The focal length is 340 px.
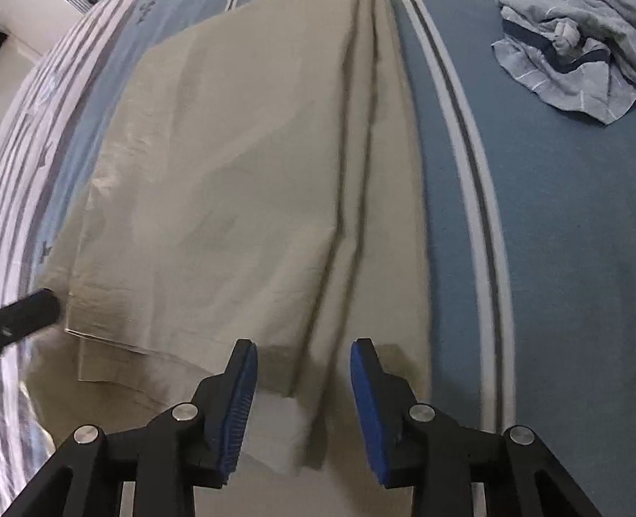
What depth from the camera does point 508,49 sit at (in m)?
0.145

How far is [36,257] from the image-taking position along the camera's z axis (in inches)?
11.33

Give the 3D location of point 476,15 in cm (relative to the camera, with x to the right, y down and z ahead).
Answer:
(10.8, -16.2, 16.5)

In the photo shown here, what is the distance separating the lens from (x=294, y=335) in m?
0.111

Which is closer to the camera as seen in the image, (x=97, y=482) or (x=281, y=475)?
(x=97, y=482)

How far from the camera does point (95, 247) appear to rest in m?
0.154

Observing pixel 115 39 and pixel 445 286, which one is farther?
pixel 115 39

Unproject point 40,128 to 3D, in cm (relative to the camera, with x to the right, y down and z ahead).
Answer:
(-52.1, -25.1, 44.5)

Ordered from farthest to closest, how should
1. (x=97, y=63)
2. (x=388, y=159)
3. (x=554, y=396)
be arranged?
(x=97, y=63) → (x=388, y=159) → (x=554, y=396)

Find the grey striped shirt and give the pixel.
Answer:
[630,29]

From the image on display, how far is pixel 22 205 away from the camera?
37.1cm

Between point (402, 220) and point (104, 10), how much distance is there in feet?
3.168

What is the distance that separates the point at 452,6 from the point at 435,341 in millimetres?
218

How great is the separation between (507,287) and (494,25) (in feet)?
0.556

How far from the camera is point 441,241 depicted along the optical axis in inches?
5.38

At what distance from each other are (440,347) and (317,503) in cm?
8.7

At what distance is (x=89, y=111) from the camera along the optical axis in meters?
0.338

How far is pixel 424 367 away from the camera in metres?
0.122
